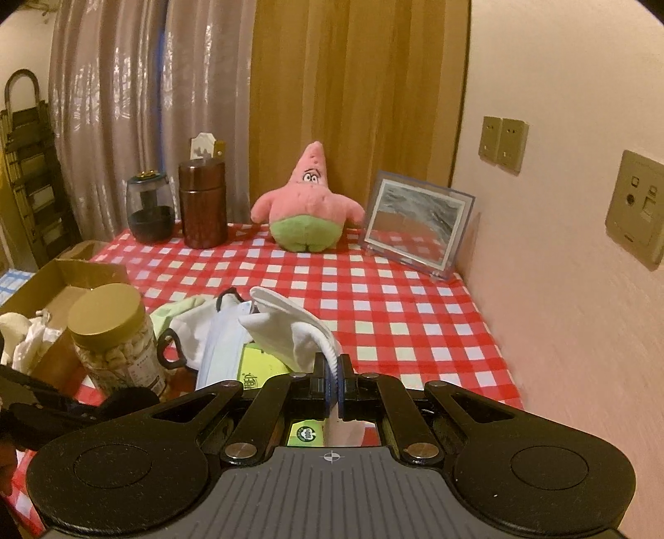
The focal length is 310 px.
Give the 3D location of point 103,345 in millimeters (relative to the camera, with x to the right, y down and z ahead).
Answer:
(-220, 58, 238)

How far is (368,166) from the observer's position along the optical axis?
2.353 feet

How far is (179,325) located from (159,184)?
0.437 meters

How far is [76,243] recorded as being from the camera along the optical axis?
1784 mm

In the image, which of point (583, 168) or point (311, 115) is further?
point (311, 115)

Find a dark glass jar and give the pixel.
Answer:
[150, 207]

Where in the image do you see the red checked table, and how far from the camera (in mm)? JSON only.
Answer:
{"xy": [394, 315], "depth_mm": 503}

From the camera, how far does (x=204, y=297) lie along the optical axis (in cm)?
52.0

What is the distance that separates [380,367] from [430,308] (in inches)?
6.87

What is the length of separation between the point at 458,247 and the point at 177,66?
67.16 inches

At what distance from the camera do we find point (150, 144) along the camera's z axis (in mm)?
1419

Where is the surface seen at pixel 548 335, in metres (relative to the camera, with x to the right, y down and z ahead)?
(0.276, 0.062, 0.322)

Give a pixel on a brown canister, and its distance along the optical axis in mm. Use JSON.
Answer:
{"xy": [203, 203], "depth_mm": 628}

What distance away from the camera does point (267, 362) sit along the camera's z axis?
28.8cm

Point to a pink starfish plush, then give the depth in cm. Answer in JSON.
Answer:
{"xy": [309, 207], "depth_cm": 61.8}

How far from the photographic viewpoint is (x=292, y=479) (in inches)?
2.07

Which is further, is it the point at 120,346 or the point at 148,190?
the point at 148,190

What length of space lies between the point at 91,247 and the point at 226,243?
1.826m

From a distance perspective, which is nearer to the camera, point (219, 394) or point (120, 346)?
point (219, 394)

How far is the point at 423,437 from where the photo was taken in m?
0.065

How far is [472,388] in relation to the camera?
372mm

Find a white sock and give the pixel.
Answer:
(291, 328)
